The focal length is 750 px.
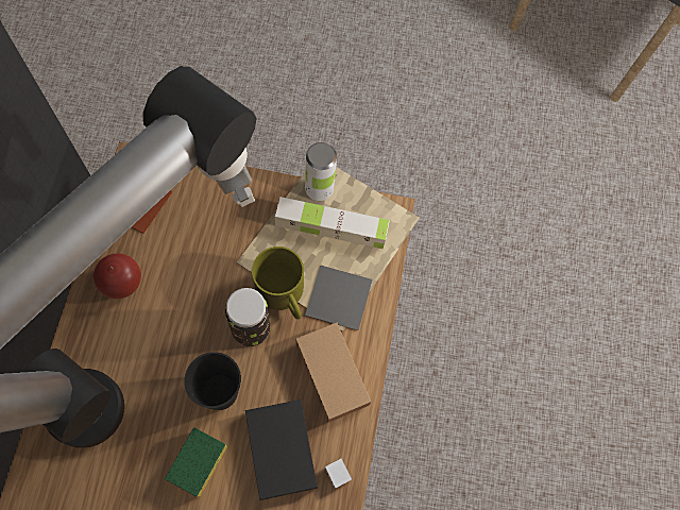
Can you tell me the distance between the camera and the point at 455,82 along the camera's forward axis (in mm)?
2254

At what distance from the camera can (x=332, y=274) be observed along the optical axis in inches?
52.38

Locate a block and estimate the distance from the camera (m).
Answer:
(338,473), 1.194 m

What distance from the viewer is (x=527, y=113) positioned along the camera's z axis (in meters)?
2.23

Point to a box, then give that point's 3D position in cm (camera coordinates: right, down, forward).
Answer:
(281, 449), at (-9.5, 31.3, 119.6)

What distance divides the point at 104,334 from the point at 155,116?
51.8 centimetres

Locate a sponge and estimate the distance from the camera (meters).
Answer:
(196,462), 1.176 meters

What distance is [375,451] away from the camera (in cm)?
186.4

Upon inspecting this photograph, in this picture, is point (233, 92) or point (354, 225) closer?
point (354, 225)

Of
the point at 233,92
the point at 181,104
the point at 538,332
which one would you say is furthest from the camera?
the point at 233,92

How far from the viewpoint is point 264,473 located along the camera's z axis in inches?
46.56

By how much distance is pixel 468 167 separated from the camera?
2155mm

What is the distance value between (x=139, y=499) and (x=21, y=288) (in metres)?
0.55

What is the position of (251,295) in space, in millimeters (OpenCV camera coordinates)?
(-140, 64, 1174)

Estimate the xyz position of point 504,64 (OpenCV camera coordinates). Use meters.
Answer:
(0.503, -0.585, 2.285)

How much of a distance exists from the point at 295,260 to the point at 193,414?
308mm

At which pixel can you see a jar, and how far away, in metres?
(248, 317), 1.162 metres

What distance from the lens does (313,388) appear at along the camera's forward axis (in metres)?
1.26

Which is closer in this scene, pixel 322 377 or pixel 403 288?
pixel 322 377

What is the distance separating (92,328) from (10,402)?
38.0 centimetres

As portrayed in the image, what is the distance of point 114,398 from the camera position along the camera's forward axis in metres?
1.21
